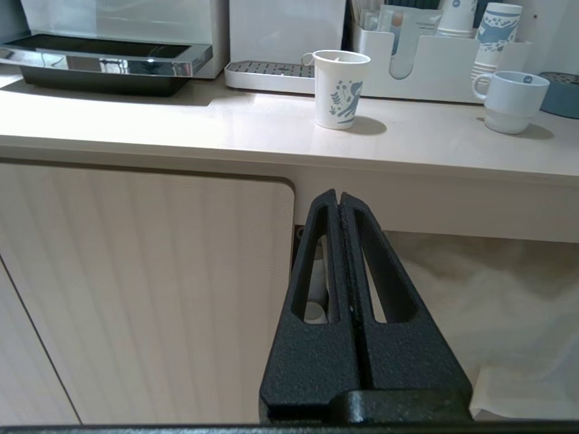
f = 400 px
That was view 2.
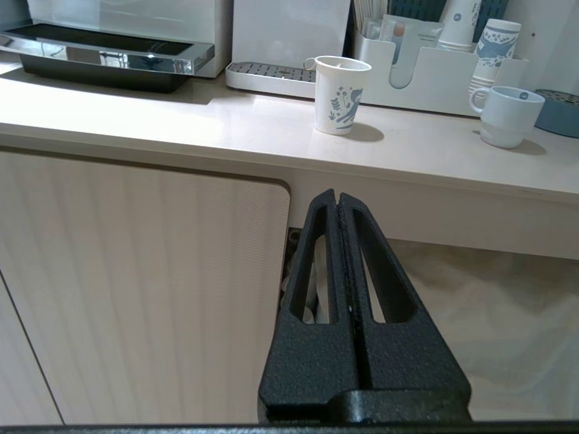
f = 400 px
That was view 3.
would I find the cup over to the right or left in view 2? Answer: Right.
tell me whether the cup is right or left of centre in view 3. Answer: Right.
